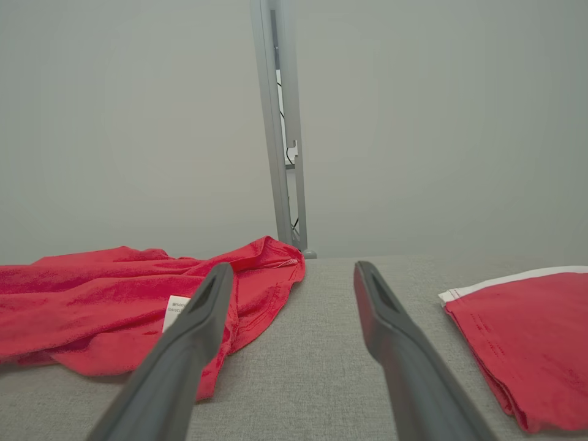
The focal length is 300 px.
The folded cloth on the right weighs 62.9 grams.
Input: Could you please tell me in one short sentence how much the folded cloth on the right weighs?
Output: The folded cloth on the right weighs 62.9 grams.
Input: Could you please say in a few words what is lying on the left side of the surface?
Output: A crumpled red cloth
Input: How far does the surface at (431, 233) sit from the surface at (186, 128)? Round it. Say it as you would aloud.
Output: fifty-nine centimetres
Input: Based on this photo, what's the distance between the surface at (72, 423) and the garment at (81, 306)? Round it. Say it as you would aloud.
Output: twelve centimetres
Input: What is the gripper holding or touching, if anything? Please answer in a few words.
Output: Nothing, it appears empty
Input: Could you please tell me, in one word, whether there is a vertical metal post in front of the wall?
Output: Yes
